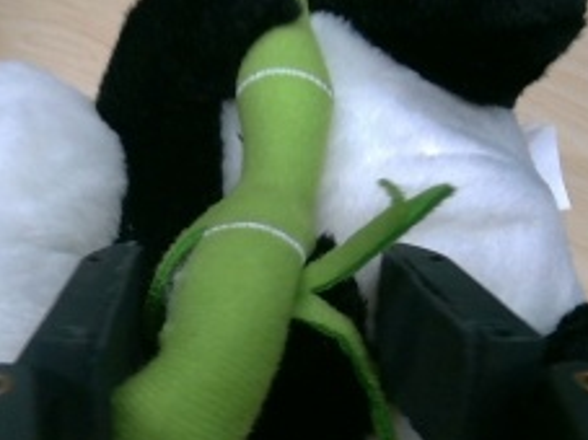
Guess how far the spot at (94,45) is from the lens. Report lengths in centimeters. About 25.3 centimeters
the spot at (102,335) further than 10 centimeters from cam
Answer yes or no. No
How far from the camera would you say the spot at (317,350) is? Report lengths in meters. About 0.107 meters
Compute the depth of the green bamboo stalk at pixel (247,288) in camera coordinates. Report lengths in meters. About 0.082 meters
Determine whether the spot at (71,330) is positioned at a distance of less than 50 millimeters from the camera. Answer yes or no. No
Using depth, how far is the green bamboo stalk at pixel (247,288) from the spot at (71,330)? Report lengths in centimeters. About 2.6 centimeters
